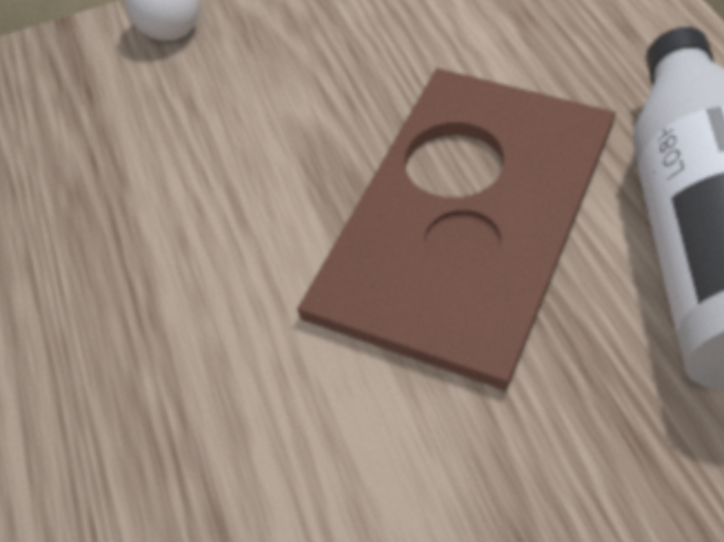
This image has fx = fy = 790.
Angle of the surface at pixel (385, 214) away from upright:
90 degrees
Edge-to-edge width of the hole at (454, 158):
4.9 centimetres
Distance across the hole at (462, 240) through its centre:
3.5 centimetres
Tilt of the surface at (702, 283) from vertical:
37 degrees
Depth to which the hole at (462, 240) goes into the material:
0.4 centimetres
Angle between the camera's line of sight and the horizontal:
55 degrees
